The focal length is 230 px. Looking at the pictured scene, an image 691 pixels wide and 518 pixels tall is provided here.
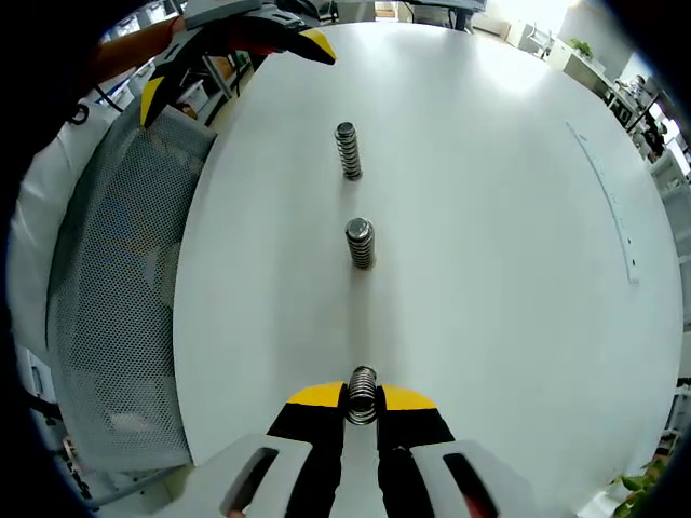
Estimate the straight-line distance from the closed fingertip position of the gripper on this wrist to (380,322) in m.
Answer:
0.049

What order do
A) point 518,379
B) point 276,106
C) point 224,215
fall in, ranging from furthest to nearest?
point 276,106 > point 224,215 > point 518,379

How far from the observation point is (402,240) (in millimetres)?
174

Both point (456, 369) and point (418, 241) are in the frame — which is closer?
point (456, 369)

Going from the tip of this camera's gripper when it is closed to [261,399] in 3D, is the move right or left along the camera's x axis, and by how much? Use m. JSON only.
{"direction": "left", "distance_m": 0.080}

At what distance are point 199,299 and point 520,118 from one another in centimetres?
45.2

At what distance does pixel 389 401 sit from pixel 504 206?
0.192 meters

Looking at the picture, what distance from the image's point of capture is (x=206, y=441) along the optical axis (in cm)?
14.8

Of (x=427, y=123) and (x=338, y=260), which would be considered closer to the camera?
(x=338, y=260)

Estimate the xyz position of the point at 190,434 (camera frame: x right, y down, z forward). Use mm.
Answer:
(-173, 166, 150)

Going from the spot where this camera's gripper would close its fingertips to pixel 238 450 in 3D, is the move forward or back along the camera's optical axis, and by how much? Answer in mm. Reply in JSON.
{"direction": "back", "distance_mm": 80}

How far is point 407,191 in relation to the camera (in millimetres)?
183

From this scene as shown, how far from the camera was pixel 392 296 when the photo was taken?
0.542 ft

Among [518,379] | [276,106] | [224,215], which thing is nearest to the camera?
[518,379]

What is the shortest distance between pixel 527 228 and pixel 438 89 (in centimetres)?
21.9

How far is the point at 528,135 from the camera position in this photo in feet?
0.628

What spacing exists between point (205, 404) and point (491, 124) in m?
0.435

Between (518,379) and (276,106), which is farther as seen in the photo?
(276,106)

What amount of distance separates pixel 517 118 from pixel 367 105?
0.212 metres

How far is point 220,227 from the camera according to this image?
0.631 feet

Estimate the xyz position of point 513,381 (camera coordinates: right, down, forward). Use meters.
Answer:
(0.130, 0.086, 0.141)

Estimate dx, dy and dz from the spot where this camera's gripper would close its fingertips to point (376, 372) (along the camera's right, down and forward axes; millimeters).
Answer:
(11, 7, 28)

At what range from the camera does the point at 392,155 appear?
0.192 metres

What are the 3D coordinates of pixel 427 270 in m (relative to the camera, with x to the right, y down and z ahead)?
(0.054, -0.005, 0.167)

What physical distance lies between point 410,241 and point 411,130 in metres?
0.129

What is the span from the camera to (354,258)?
15.2 centimetres

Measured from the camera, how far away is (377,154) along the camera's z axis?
19.4 centimetres
